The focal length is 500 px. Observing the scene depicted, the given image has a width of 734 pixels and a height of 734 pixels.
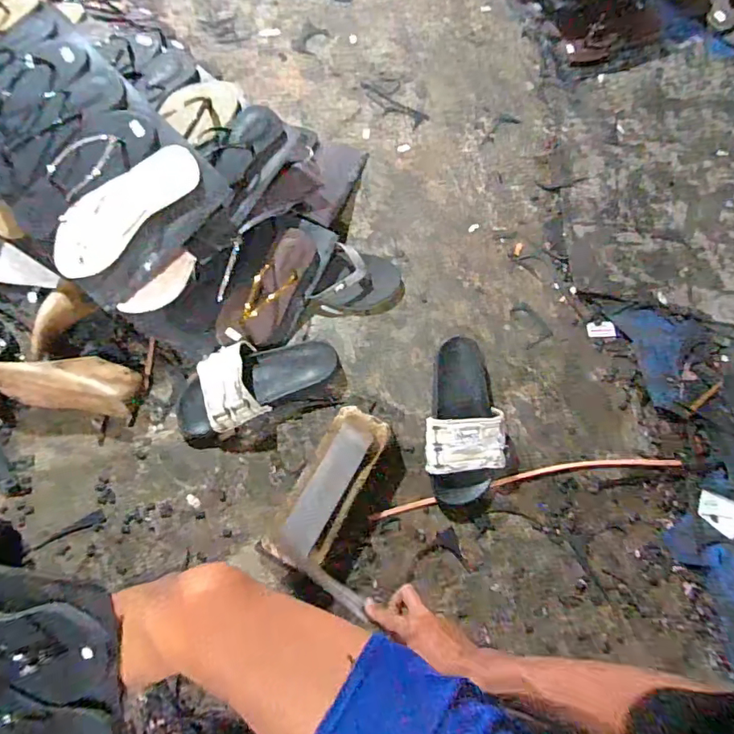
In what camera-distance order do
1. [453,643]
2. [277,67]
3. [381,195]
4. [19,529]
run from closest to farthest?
[453,643] → [19,529] → [381,195] → [277,67]

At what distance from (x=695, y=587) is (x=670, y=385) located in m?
0.298

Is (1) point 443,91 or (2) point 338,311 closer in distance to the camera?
(2) point 338,311

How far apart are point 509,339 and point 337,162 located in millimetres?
469

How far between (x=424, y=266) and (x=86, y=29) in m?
0.686

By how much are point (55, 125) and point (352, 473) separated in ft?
2.255

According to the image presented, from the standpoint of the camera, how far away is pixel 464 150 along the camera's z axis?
101.7 cm

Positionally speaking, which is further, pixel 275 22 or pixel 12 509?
pixel 275 22

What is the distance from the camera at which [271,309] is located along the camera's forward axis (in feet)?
2.691

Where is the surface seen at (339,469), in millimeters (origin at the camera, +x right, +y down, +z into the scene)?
(-40, 147, 712)

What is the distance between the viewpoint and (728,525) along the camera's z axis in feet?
2.354

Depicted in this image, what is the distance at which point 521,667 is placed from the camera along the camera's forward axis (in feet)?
1.593

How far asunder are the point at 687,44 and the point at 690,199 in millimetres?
459

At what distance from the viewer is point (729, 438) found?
0.771 meters

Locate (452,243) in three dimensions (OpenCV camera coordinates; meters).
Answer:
(0.157, -0.227, 0.914)

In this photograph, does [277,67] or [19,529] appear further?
[277,67]

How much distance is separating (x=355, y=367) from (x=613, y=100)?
2.727 ft

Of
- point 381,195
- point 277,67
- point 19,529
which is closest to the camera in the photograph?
point 19,529

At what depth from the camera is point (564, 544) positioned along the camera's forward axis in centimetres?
72.1

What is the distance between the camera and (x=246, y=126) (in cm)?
80.1

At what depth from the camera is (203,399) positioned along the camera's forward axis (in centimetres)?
76.7

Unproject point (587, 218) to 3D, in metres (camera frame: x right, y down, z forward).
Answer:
(0.417, -0.281, 0.944)

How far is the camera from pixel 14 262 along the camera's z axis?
84.5 centimetres
